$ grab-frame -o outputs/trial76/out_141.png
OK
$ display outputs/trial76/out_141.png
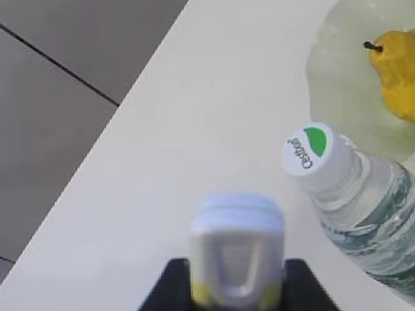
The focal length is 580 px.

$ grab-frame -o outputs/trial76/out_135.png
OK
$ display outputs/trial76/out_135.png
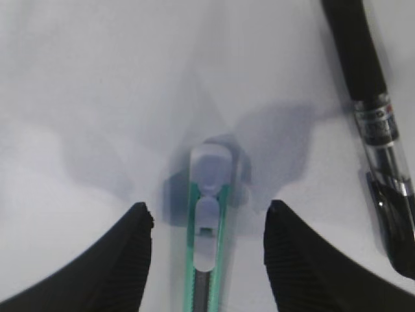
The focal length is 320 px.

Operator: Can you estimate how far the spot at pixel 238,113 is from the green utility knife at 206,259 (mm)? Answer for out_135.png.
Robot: 59mm
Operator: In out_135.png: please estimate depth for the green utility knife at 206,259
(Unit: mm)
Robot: 126mm
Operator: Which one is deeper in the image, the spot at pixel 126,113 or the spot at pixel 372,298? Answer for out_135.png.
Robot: the spot at pixel 126,113
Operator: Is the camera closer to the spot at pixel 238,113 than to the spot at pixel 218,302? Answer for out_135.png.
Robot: yes
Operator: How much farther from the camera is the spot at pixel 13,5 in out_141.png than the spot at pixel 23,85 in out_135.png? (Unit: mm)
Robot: 1003mm
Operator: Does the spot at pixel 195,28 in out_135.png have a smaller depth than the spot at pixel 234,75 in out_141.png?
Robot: yes
